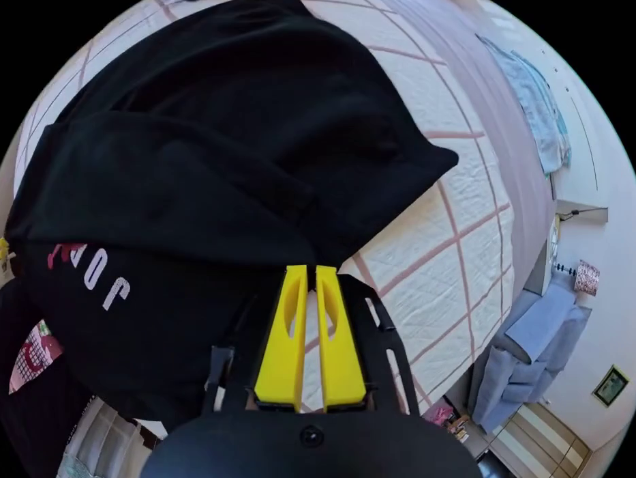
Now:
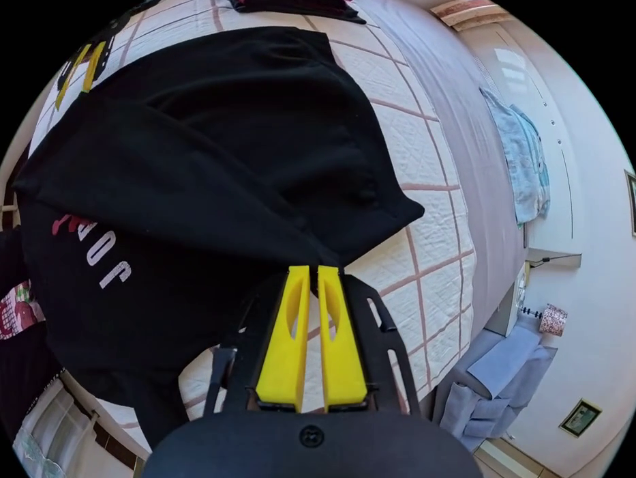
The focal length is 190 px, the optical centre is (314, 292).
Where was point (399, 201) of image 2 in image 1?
[426, 151]
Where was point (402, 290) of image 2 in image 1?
[442, 256]
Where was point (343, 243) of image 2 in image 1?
[368, 208]
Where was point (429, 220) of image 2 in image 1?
[461, 172]
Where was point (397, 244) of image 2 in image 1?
[431, 203]
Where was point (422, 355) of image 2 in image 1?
[466, 326]
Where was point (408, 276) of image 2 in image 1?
[447, 239]
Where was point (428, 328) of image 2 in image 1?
[471, 295]
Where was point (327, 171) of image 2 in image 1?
[334, 125]
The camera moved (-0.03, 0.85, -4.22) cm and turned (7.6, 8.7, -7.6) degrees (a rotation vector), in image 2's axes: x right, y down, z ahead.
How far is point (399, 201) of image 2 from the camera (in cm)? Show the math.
In image 1: (426, 151)
Lens distortion: too large to triangulate
Depth ≈ 26.0 cm
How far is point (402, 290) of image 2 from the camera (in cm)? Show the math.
In image 1: (442, 256)
Lens distortion: too large to triangulate
Depth ≈ 33.6 cm
